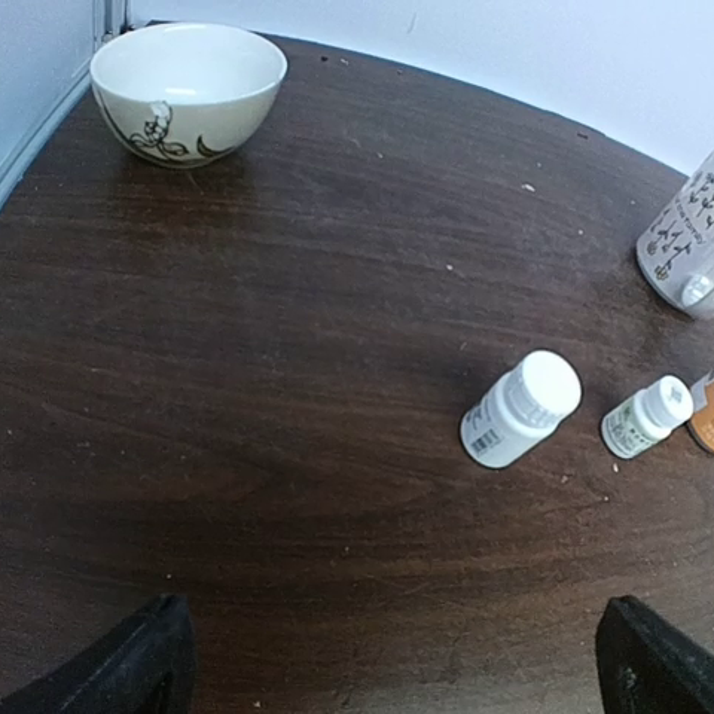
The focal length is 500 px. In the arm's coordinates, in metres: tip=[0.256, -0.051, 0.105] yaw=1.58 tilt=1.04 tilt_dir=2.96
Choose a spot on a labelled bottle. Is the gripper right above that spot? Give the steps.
Labelled bottle: at (525, 405)
Spot straight below the gripper: (320, 645)
Offset right in the image ≈ 0.067 m
Offset up in the image ≈ 0.088 m
Image right, in the arm's axes = (cos(yaw), sin(yaw)) = (cos(1.58), sin(1.58)) = (-0.009, 1.000)
Image up, in the arm's axes = (-sin(yaw), cos(yaw)) = (-1.000, -0.009)
Move = offset right · image right + offset up · image up = 0.067 · (-0.009, 1.000) + 0.088 · (-1.000, -0.009) = (-0.089, 0.066) m
New position = tip + move = (0.256, -0.051) + (-0.089, 0.066) = (0.167, 0.015) m
Length of the move = √((-0.089)² + 0.066²) = 0.111 m
Lined up (within 0.02 m)? 0.111 ≥ 0.02, so no
